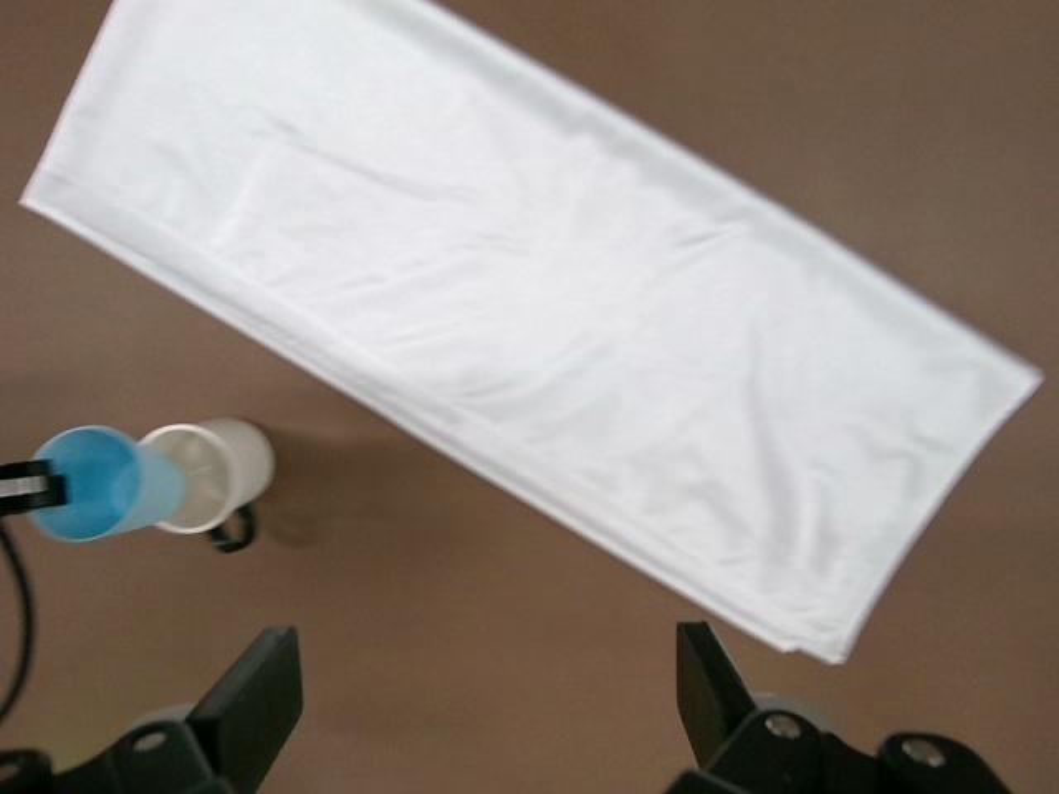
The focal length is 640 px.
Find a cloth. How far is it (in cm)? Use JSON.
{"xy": [545, 313], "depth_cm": 60.6}
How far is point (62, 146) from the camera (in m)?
0.605
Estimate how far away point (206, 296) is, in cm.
61.4
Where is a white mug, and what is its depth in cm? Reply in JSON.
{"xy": [212, 473], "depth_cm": 52.7}
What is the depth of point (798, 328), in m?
0.598
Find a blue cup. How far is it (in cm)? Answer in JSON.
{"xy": [88, 480], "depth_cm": 40.8}
